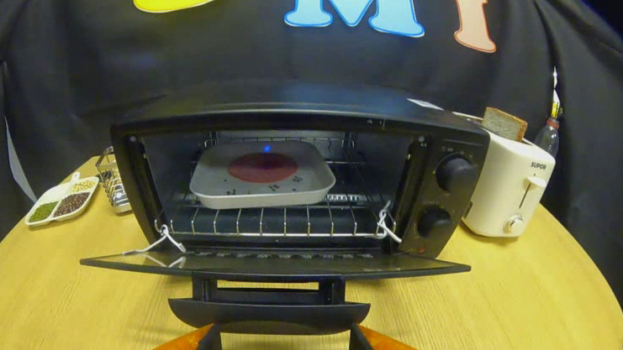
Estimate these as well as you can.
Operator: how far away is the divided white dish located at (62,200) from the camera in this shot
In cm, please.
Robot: 33.7
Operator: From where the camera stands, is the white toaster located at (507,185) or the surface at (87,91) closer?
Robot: white toaster located at (507,185)
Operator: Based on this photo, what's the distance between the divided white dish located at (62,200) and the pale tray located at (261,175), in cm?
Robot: 40.5
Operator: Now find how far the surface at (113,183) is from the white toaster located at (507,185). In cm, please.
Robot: 54.1
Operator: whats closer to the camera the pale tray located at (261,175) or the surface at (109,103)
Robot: pale tray located at (261,175)
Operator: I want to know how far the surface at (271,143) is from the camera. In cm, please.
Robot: 37.2
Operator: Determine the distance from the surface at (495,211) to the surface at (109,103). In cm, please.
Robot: 93.3
